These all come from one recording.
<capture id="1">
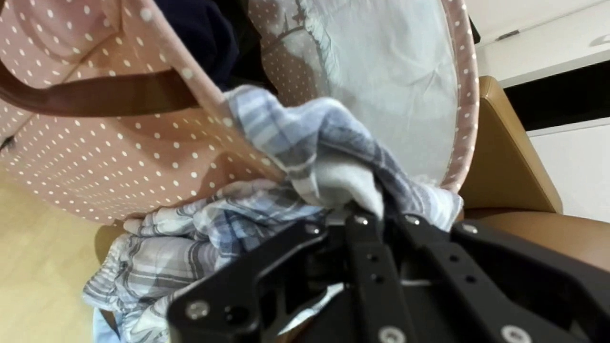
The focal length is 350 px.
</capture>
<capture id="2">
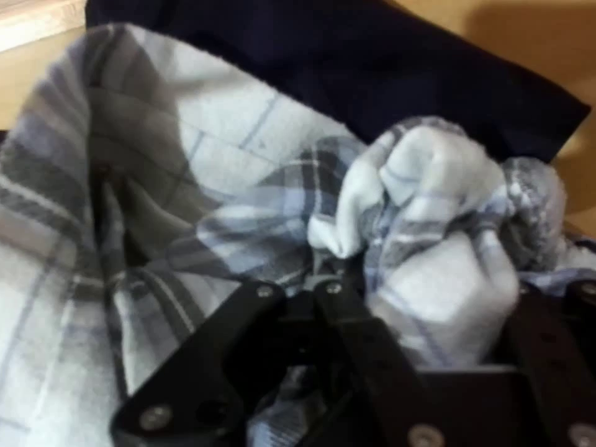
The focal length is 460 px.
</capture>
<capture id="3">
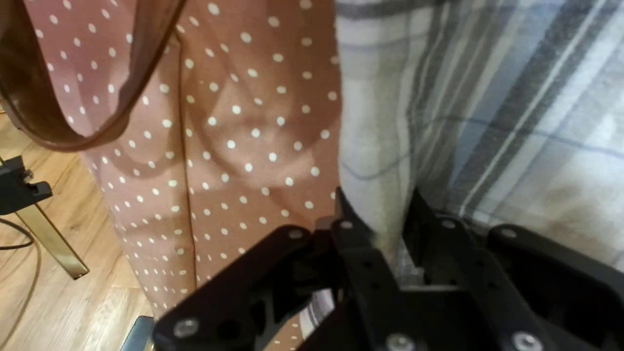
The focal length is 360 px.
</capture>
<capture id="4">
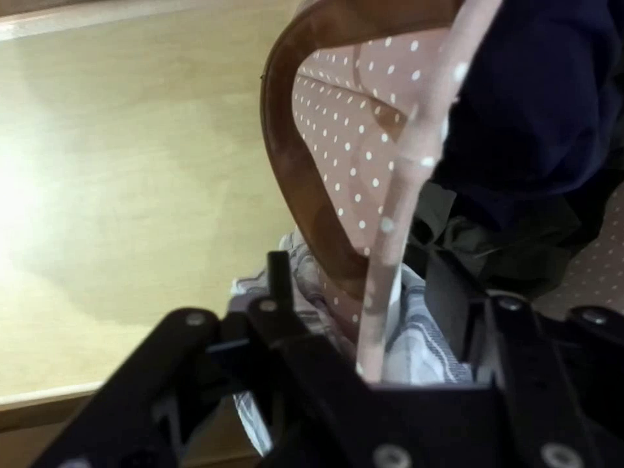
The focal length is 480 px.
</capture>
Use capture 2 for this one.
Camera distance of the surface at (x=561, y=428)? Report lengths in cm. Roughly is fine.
Roughly 7 cm from the viewpoint.
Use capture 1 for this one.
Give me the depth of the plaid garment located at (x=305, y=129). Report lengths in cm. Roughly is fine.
Approximately 13 cm.
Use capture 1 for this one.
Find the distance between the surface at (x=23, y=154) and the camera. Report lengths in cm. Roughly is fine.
About 36 cm from the camera.
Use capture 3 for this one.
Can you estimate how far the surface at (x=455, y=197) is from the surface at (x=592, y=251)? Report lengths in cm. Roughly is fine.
Somewhere around 5 cm.
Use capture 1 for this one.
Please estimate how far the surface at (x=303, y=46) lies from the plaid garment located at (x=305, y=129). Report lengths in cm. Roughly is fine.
roughly 38 cm
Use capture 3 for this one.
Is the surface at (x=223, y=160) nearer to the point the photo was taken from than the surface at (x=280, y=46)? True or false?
False
